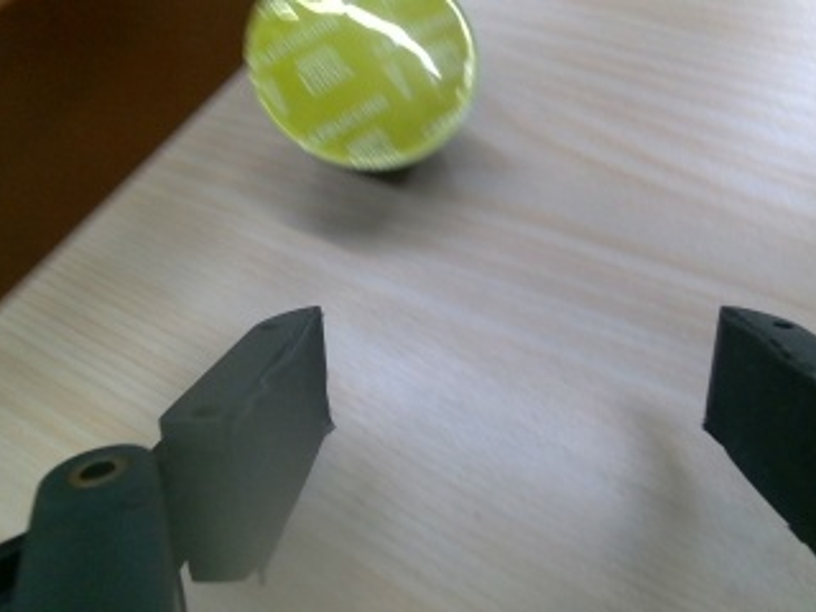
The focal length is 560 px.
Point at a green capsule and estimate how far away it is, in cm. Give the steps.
Location: (360, 80)
Edge pixels: (253, 87), (475, 87)
Size in pixels = 475 - 253 = 222 px
Real size ≈ 5.1 cm
Depth = focal length · real size / size in pixels = 560 · 5.1 / 222 = 12.9 cm
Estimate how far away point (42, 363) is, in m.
0.134
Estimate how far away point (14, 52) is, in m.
0.123
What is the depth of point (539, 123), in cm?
16.6
